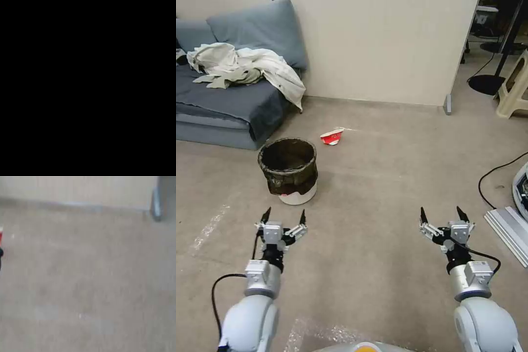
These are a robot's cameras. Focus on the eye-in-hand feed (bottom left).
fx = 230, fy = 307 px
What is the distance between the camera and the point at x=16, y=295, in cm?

75.6 centimetres

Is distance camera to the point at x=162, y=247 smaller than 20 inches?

no

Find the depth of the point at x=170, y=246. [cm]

105.4 centimetres

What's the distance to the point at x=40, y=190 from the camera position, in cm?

141.5 centimetres

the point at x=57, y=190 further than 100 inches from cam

no

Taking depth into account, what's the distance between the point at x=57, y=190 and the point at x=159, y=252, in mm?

715 millimetres

